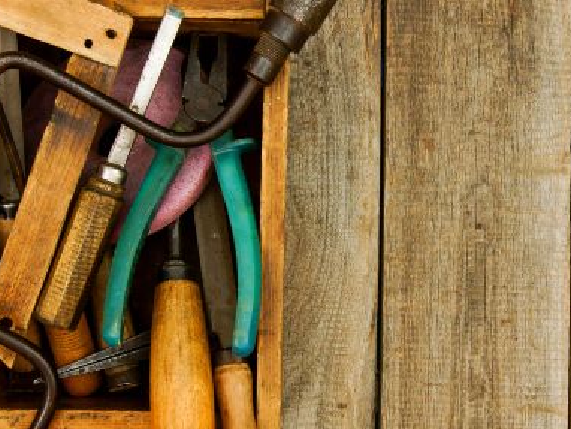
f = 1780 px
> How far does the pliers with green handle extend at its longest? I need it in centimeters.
19.1 centimeters
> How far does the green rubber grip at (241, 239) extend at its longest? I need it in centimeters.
13.3 centimeters
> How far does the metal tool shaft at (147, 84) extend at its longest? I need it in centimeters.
9.8 centimeters
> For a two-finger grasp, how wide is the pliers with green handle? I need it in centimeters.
7.3 centimeters
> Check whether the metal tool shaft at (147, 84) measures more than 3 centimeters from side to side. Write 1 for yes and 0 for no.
0
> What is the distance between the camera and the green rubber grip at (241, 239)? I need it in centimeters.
106.7 centimeters
